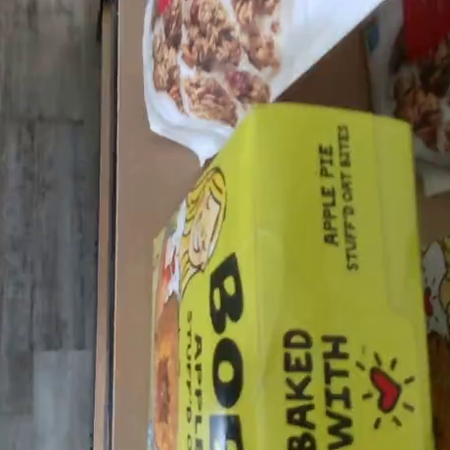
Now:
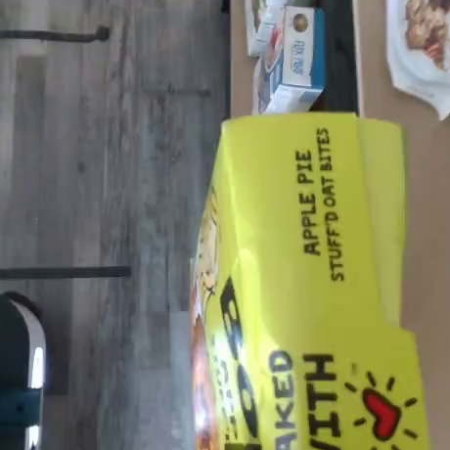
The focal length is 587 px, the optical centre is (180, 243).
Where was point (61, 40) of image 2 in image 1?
out of view
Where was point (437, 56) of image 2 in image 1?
[178, 99]
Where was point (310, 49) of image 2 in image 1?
hidden
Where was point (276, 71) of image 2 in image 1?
hidden
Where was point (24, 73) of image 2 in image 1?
out of view
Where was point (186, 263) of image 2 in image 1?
[54, 299]
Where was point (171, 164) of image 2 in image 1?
[40, 195]
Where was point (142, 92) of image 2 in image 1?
[10, 119]
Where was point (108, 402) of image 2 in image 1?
out of view
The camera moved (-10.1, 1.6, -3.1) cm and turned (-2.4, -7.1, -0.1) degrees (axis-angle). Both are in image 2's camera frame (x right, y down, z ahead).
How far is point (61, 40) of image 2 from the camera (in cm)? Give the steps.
In image 1: out of view, so can't triangulate
Depth by eye ≈ 115.6 cm
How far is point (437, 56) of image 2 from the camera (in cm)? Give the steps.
In image 1: (178, 99)
Lens distortion: small
Corrected for the turn = (178, 99) rotated by (2.4, 7.1, 0.1) degrees = (252, 72)
Shift in x = 252 - 437 = -185 px
Pixels from centre = 252 - 180 = 72 px
Depth = (focal length · move right - pixels from centre · move ahead) / shift = (587 · (-10.1) - 72 · (-3.1)) / (-185) = (-5928.7 - (-223.2)) / (-185) = -5705.5 / (-185) = 30.8 cm
